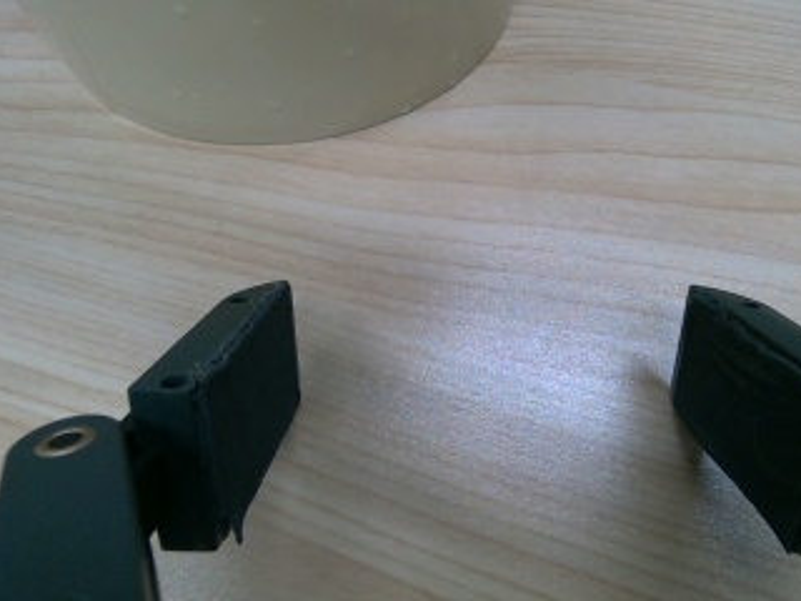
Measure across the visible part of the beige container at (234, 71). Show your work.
True size ≈ 9.7 cm
Opposite edges: (73, 71), (469, 71)
Size in pixels = 469 - 73 = 396 px
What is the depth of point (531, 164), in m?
0.13
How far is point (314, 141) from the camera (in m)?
0.13
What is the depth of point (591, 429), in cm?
10.1
